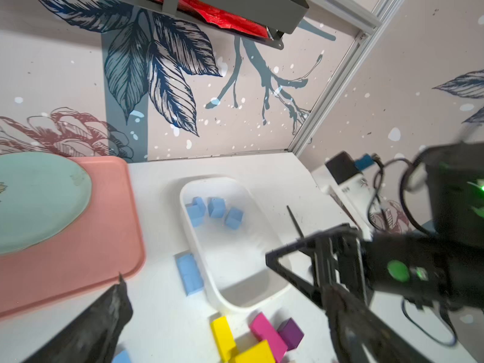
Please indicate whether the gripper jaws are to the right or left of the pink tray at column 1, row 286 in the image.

right

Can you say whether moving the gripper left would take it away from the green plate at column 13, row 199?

no

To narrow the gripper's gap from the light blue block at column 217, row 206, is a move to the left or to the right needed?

left

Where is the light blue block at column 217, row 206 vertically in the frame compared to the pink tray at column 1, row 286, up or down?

up

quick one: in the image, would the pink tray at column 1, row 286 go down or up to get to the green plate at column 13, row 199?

up

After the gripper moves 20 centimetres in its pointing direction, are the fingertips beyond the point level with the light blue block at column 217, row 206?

no

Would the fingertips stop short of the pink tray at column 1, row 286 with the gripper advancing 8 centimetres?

yes

